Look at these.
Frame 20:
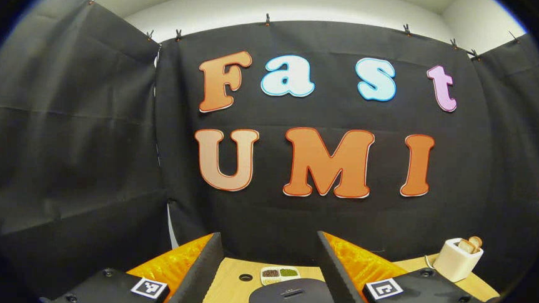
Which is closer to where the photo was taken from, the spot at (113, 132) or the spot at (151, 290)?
The spot at (151, 290).
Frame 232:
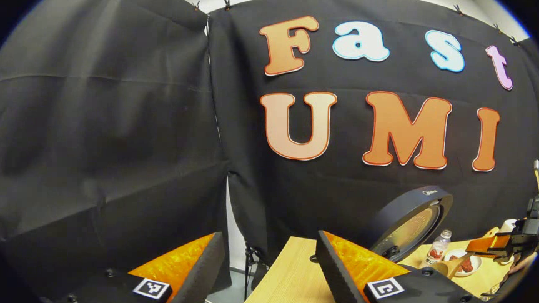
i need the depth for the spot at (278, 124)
86 centimetres.
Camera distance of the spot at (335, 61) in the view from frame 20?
78 centimetres.
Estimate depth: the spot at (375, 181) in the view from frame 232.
70 centimetres.
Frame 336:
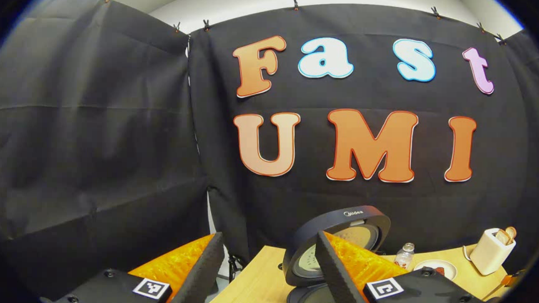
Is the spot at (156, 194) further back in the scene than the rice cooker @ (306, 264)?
Yes.
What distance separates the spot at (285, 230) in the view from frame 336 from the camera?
91 centimetres.
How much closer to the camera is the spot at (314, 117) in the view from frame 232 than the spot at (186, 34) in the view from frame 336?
21 centimetres.
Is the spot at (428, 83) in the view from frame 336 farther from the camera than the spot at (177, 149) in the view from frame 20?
No.
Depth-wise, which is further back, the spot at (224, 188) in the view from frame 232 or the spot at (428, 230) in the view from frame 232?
The spot at (224, 188) in the view from frame 232.
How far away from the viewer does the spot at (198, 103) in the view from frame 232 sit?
83 centimetres.
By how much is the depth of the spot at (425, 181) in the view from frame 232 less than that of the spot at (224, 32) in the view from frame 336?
32 centimetres.
